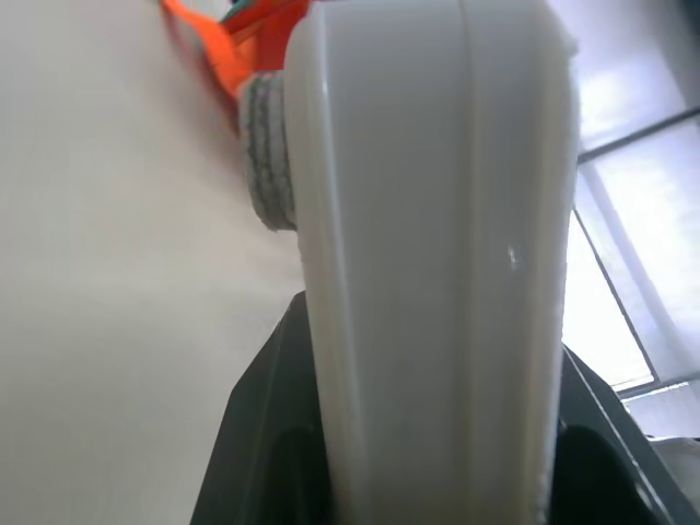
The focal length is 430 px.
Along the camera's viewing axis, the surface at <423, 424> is 5.9 centimetres out.
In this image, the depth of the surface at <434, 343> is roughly 5.7 centimetres.
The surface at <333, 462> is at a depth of 6.0 centimetres.
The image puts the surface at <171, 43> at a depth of 27.7 centimetres.
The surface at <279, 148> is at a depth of 6.1 centimetres.
